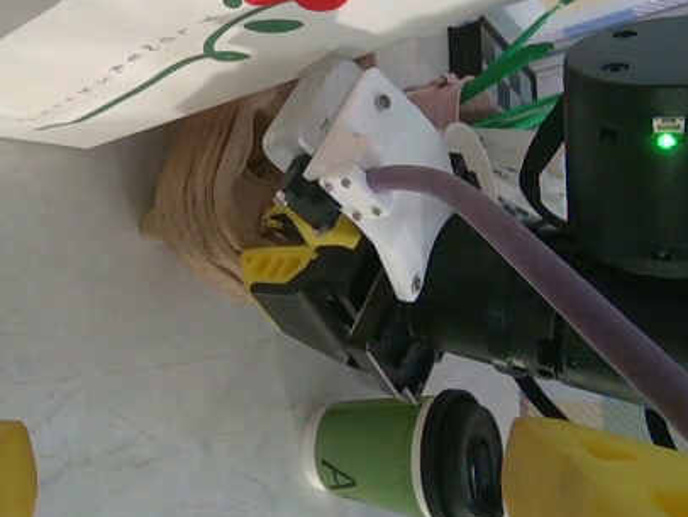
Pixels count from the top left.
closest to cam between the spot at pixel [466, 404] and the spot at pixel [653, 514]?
spot at pixel [653, 514]
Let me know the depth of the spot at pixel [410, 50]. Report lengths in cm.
71.4
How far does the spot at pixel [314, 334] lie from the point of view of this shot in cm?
29.1
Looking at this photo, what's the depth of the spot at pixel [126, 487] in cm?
36.0
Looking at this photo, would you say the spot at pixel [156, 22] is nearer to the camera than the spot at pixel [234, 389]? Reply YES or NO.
YES
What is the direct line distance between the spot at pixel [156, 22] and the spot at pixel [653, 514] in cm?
18.5
